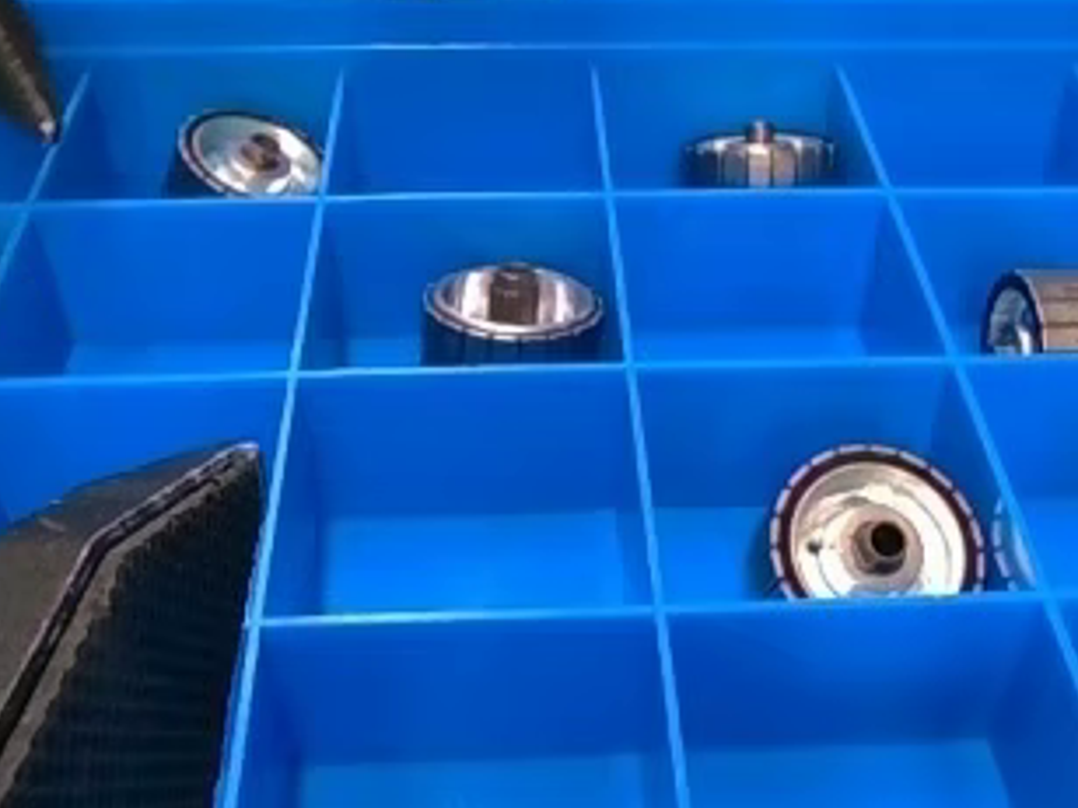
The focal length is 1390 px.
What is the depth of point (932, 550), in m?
0.208
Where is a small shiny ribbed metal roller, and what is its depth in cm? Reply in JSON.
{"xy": [761, 155], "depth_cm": 28.8}
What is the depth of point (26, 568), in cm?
7.4
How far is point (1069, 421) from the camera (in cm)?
23.5
